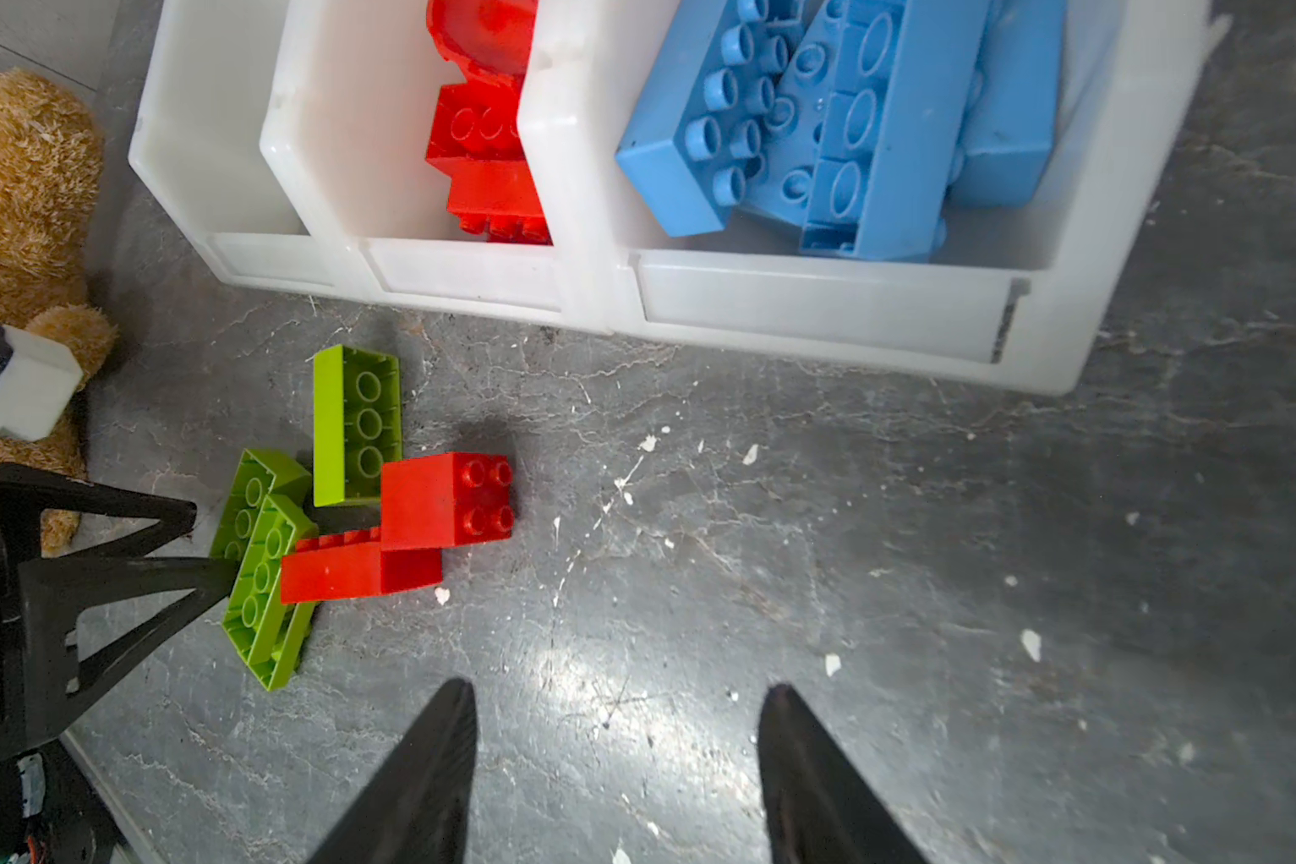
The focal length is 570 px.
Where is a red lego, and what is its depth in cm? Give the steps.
Location: (447, 494)
Edges: (381, 504), (509, 497)
Apparent span = √((509 - 381)² + (504 - 497)²) = 128 px
Actual span ≈ 4.7 cm
Distance from the camera = focal length × actual span / apparent span = 570 × 4.7 / 128 = 20.9 cm
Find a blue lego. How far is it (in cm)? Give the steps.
Location: (690, 159)
Edges: (649, 78), (760, 125)
Apparent span = √((760 - 649)² + (125 - 78)²) = 121 px
Actual span ≈ 3.2 cm
Distance from the camera = focal length × actual span / apparent span = 570 × 3.2 / 121 = 15.1 cm
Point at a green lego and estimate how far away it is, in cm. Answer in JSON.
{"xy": [358, 377], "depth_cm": 25.0}
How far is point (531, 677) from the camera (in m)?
0.214
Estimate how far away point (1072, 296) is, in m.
0.112
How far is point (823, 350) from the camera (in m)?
0.148
